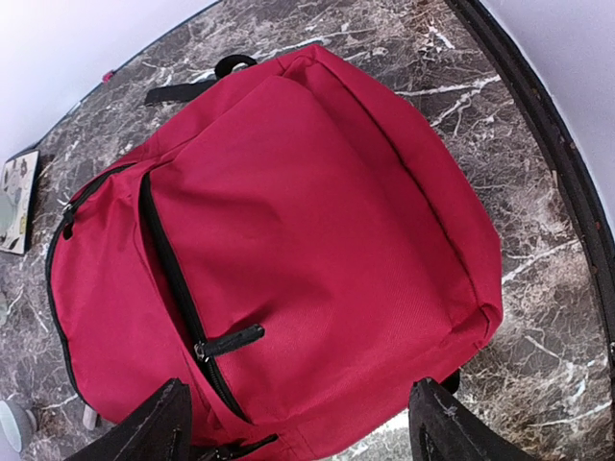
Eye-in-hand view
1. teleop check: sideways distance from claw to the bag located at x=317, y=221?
Right by 0.011 m
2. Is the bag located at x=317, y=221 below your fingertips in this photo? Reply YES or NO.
NO
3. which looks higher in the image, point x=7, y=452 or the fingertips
The fingertips
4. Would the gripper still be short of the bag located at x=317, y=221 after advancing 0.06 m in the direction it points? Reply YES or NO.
YES
